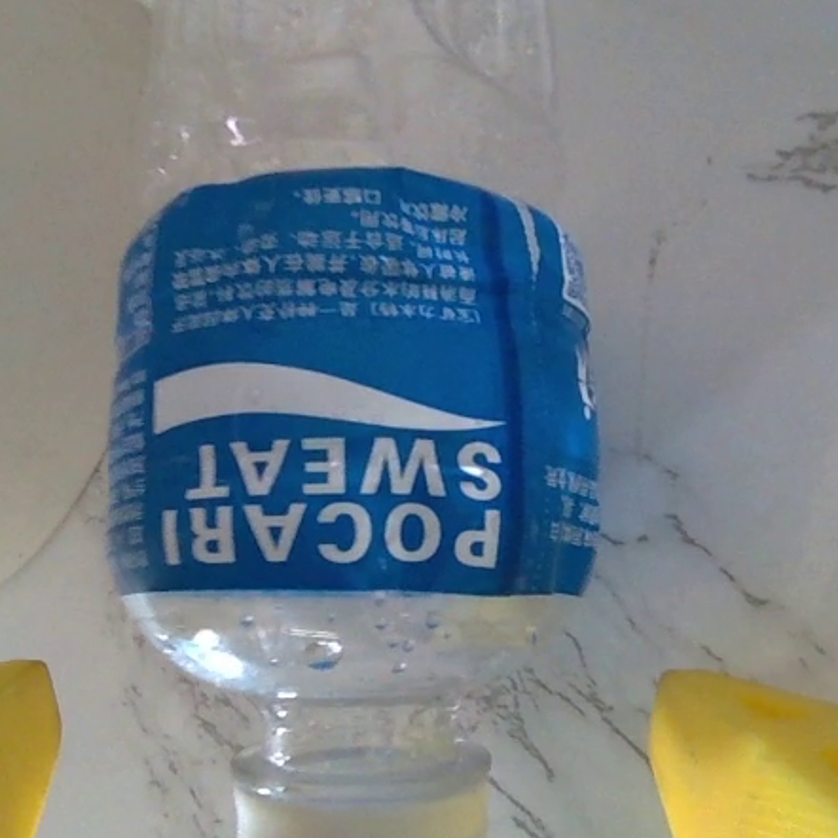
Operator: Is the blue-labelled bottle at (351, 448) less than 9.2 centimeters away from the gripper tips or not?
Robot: Yep
